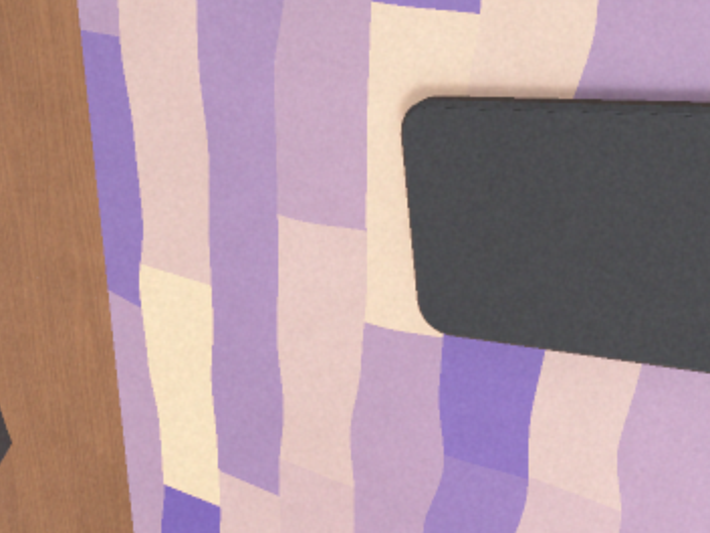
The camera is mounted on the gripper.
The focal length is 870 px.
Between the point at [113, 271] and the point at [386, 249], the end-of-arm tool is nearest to the point at [386, 249].
